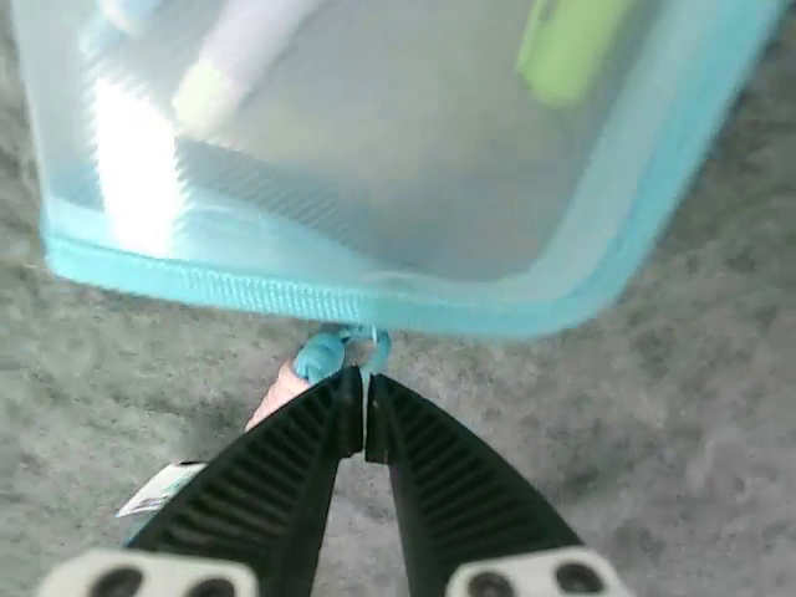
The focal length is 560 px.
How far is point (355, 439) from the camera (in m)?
0.12
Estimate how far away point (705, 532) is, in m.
0.19
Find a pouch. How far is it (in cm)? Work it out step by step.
Pixel: (411, 212)
Opposite edges: (39, 169), (694, 169)
Apparent span = 694 − 39 = 655 px
Actual span ≈ 15.6 cm
Depth = focal length × actual span ÷ apparent span = 560 × 15.6 ÷ 655 = 13.3 cm
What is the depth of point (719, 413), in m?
0.16
